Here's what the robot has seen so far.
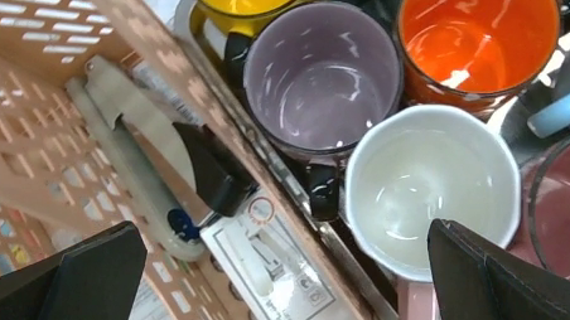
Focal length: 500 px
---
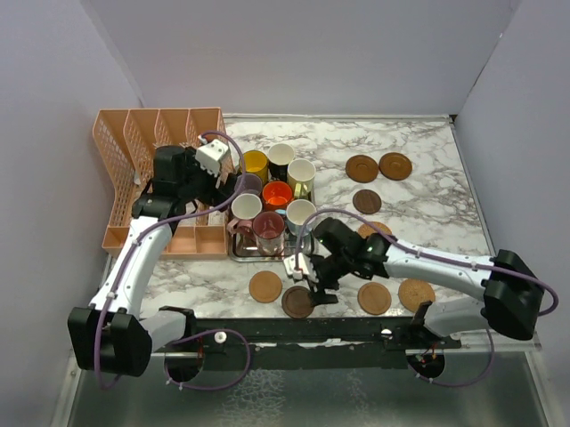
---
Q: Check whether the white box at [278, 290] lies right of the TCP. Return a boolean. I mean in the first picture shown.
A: False
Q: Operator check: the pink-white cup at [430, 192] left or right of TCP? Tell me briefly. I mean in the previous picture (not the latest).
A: Looks like right.
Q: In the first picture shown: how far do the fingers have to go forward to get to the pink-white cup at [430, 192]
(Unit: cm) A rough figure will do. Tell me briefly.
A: About 8 centimeters, forward only.
